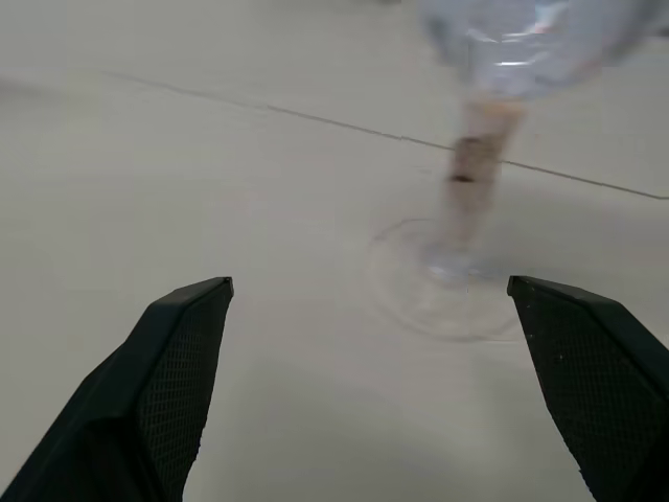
more distant: the spot at pixel (174, 460) or the spot at pixel (441, 277): The spot at pixel (441, 277).
more distant: the spot at pixel (133, 341) or the spot at pixel (313, 116): The spot at pixel (313, 116).
more distant: the spot at pixel (578, 459) or the spot at pixel (281, 122): The spot at pixel (281, 122).
